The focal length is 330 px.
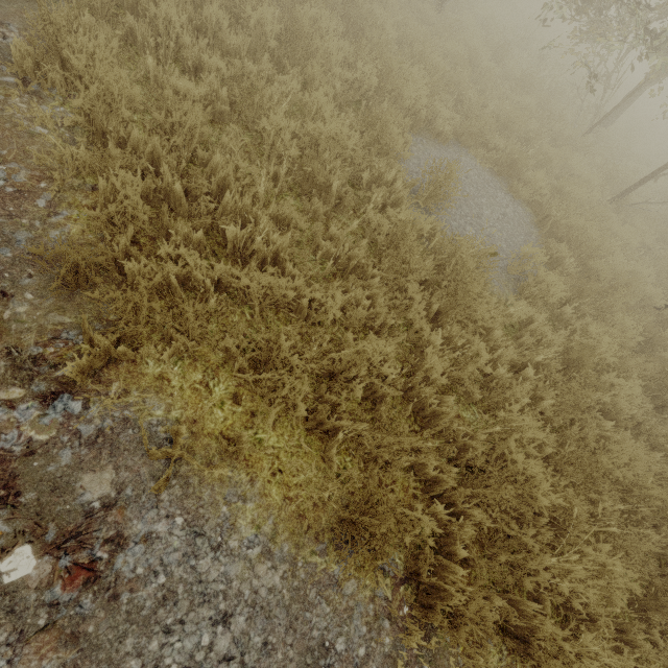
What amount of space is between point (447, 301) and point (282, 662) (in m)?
3.44

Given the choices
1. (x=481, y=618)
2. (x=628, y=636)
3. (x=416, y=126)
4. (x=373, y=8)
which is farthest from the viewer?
(x=373, y=8)

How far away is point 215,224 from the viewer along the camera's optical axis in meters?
3.19

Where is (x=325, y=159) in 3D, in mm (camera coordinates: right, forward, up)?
(-110, 4129, 2161)

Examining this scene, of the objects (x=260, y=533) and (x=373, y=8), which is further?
(x=373, y=8)

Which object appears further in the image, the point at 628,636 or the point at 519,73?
the point at 519,73

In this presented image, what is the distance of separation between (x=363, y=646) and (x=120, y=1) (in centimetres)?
694

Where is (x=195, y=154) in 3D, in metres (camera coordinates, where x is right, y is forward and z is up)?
(-1.44, 3.47, 1.86)

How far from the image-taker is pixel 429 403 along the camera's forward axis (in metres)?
3.27

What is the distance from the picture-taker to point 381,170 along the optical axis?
4.41 meters

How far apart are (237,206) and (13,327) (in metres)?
1.89

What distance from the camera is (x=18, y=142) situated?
2.73 meters

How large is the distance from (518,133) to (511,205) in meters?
2.03

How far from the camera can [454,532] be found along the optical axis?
2.72 metres

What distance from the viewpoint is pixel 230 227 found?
290cm

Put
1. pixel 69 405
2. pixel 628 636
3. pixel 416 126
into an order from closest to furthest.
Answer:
1. pixel 69 405
2. pixel 628 636
3. pixel 416 126

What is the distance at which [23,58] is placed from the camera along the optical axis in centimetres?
294

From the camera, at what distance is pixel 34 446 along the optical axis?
1.99m

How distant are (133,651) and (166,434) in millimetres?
1144

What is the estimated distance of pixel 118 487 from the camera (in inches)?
81.8

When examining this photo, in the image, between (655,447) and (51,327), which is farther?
(655,447)

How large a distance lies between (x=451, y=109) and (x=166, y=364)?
24.4ft

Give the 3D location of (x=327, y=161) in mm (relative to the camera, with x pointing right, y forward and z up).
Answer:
(-81, 3988, 2063)
